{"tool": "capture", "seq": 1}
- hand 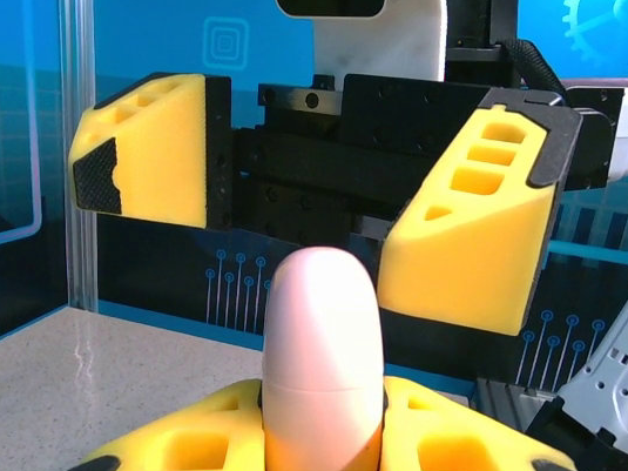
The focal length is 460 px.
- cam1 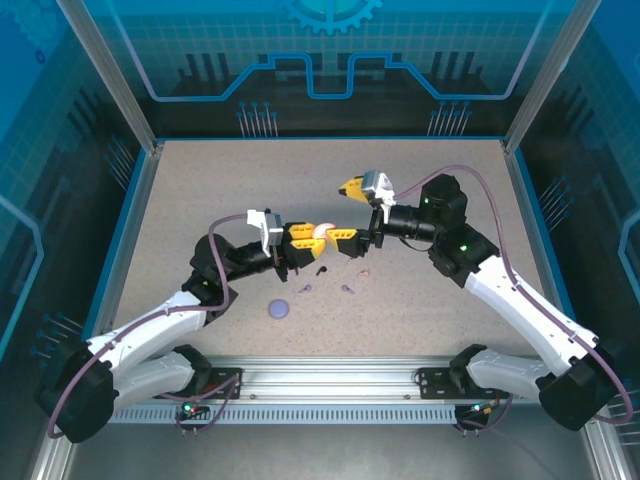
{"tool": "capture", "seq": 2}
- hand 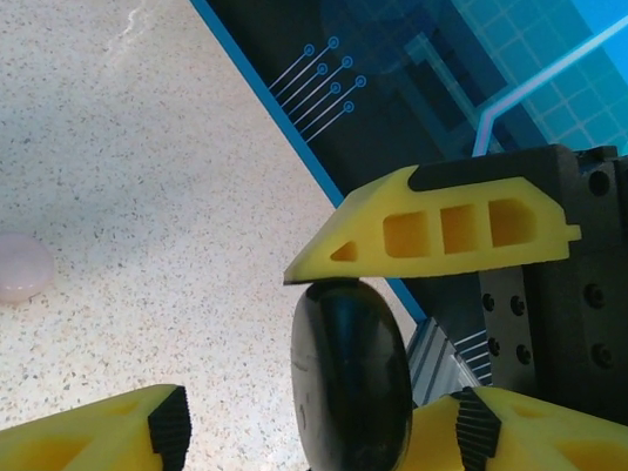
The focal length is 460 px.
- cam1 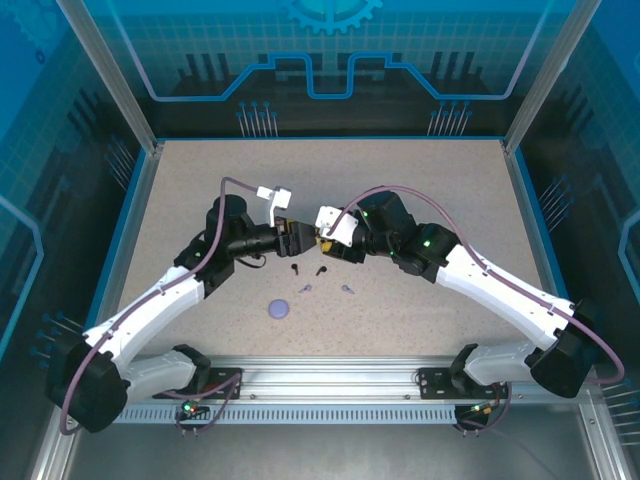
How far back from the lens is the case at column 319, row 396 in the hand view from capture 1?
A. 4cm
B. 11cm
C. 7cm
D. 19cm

C

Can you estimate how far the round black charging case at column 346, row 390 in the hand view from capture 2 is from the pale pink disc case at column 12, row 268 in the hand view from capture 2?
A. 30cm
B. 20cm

A

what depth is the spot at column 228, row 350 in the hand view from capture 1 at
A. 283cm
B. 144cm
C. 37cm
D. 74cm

D

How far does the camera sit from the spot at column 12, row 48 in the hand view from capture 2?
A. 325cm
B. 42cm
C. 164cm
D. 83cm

B

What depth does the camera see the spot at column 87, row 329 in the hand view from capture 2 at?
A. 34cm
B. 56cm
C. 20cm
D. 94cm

A

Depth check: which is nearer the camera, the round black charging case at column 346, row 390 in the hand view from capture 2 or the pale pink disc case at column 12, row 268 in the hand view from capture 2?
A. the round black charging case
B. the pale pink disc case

A

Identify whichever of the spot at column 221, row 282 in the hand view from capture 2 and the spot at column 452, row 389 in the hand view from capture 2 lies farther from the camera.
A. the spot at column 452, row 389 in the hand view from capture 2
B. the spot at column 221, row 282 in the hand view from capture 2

A

